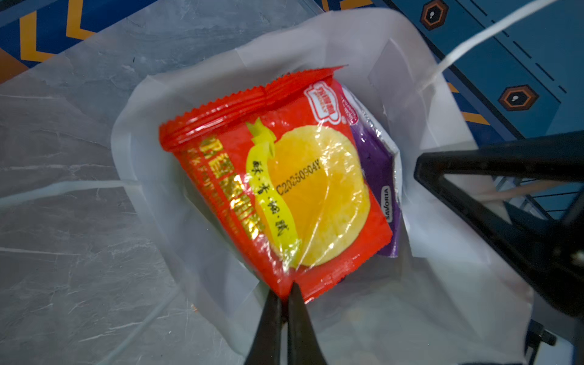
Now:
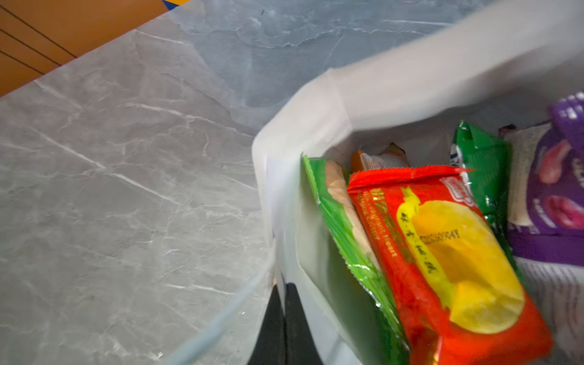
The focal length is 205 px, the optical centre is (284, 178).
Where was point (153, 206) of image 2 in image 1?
[46, 266]
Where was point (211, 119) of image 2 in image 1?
[99, 163]
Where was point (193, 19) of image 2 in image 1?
[60, 73]
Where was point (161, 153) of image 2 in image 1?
[47, 210]
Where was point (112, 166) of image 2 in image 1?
out of view
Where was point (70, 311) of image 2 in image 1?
out of view
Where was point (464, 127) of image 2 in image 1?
moved
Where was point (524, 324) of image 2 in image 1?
moved
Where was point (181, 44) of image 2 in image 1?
[50, 99]
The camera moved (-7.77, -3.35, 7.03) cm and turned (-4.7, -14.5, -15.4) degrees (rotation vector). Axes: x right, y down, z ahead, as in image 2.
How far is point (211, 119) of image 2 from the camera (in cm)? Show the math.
Same point in image 1: (99, 163)
Lens distortion: small
Without the rotation = (99, 163) rotated by (4.7, 14.5, 15.4) degrees = (185, 114)
Parallax in x = 185 - 211 = -26 px
Pixels from centre = 185 - 284 = -99 px
Depth = (focal length * move right - pixels from centre * move ahead) / parallax = (205 * (-7.77) - (-99) * 7.03) / (-26) = (-1592.85 - (-695.97)) / (-26) = -896.88 / (-26) = 34.5 cm
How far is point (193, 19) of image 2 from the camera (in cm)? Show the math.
Same point in image 1: (60, 73)
Lens distortion: small, but non-square pixels can throw off triangulation
Estimated depth ~ 37.0 cm
